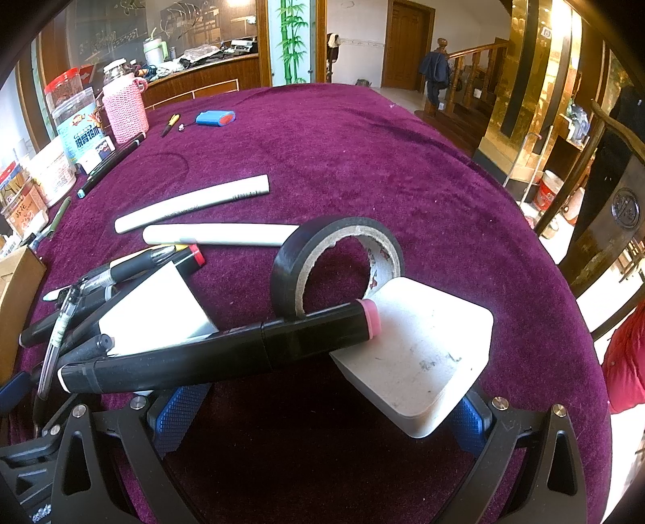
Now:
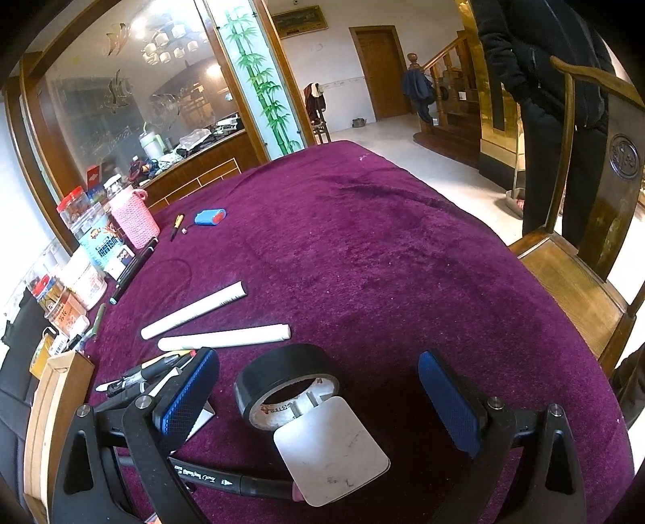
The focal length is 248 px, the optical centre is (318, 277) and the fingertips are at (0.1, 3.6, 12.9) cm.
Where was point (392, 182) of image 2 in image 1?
[429, 134]
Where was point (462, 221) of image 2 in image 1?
[497, 190]
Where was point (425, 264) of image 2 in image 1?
[469, 213]
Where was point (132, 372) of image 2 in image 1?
[95, 273]
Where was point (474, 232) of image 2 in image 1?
[508, 203]
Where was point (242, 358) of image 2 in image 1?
[263, 263]
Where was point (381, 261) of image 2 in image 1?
[427, 197]
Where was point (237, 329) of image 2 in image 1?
[259, 224]
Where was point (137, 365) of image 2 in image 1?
[103, 264]
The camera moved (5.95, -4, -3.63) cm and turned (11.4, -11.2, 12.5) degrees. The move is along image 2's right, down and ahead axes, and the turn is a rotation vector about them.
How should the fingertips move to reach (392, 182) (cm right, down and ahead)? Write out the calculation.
Same point in image 1: (429, 134)
Lens distortion: too large to triangulate
Estimated depth: about 31.3 cm
Right of the camera: about 10.2 cm
Down from the camera: about -13.0 cm
From the fingertips = (right, down, depth) - fingertips = (10.2, -13.0, 31.3) - (0.1, 3.6, 12.9) = (10.1, -16.6, 18.4) cm
Between the fingers? no
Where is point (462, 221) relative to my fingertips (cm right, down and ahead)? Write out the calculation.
Same point in image 1: (497, 190)
Lens distortion: too large to triangulate
Estimated depth: about 21.7 cm
Right of the camera: about 14.7 cm
Down from the camera: about -5.7 cm
From the fingertips = (right, down, depth) - fingertips = (14.7, -5.7, 21.7) - (0.1, 3.6, 12.9) = (14.6, -9.3, 8.8) cm
Between the fingers? no
